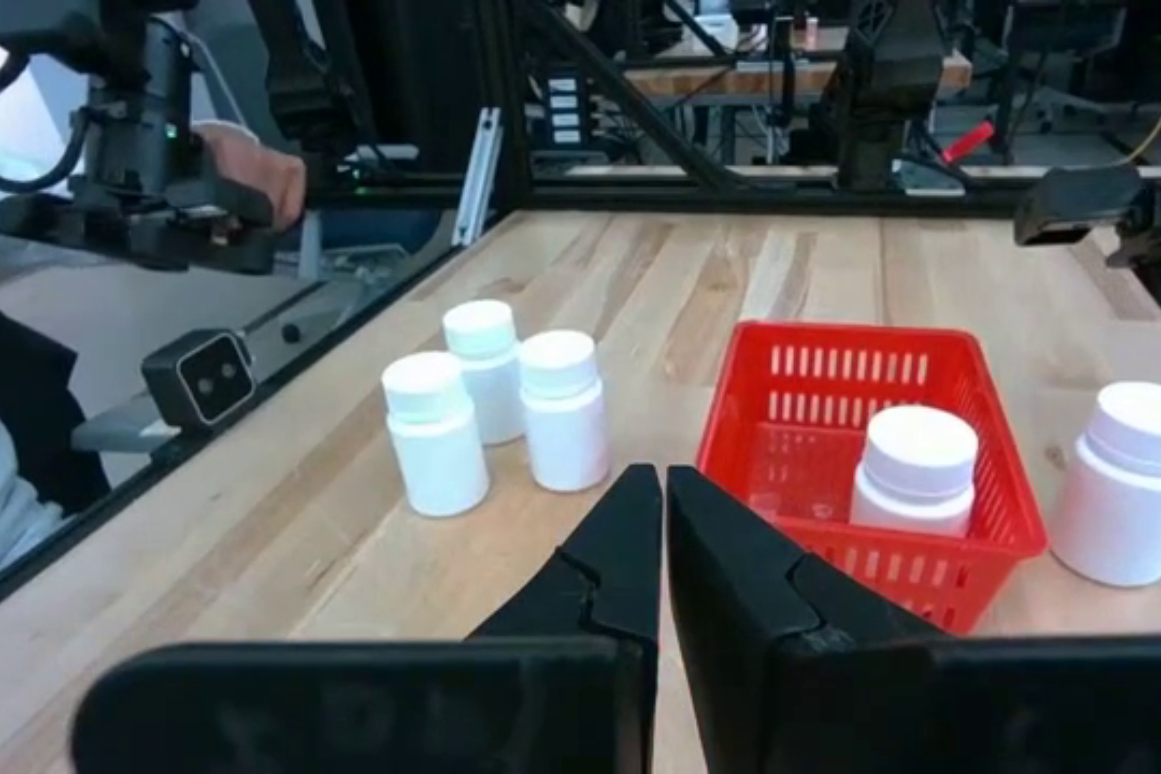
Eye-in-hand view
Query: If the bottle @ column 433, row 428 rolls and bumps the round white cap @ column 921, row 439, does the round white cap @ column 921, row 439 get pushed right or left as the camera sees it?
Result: right
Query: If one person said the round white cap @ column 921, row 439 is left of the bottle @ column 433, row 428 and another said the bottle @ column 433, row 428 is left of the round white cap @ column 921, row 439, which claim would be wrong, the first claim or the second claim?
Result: the first claim
